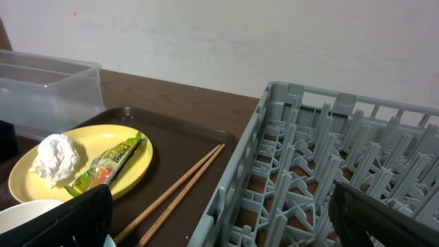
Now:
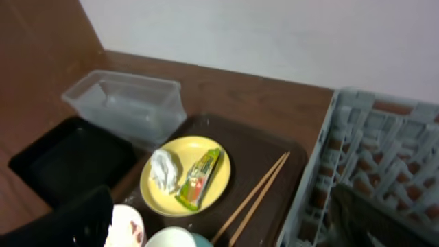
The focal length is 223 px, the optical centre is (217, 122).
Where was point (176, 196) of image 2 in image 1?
[68, 187]
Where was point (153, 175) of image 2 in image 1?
[37, 164]
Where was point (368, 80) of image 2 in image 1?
hidden
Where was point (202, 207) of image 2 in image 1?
hidden
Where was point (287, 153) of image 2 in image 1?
[222, 144]
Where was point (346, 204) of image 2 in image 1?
on the gripper
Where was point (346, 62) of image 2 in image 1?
[276, 72]
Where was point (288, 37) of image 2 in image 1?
[224, 44]
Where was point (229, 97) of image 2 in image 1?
[160, 99]
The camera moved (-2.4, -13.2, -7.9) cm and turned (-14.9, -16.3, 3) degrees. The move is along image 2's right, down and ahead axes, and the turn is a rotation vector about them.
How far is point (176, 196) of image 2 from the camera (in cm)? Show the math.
Match in image 1: (68, 187)
Lens distortion: small
With the camera's turn undone = (68, 187) rotated by (14.9, 16.3, -3) degrees = (152, 128)
Disparity in y = 128 - 196 = -68 px
Pixels from centre = 128 - 122 = 6 px
Depth = (focal length × move down - pixels from centre × move ahead) / disparity = (223 × (-13.2) - 6 × (-7.9)) / (-68) = (-2943.6 - (-47.4)) / (-68) = -2896.2 / (-68) = 42.6 cm
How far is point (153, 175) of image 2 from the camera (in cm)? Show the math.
Match in image 1: (37, 164)
Lens distortion: small
With the camera's turn undone = (37, 164) rotated by (14.9, 16.3, -3) degrees = (127, 110)
Disparity in y = 110 - 175 = -65 px
Pixels from centre = 110 - 122 = -12 px
Depth = (focal length × move down - pixels from centre × move ahead) / disparity = (223 × (-13.2) - (-12) × (-7.9)) / (-65) = (-2943.6 - 94.8) / (-65) = -3038.4 / (-65) = 46.7 cm
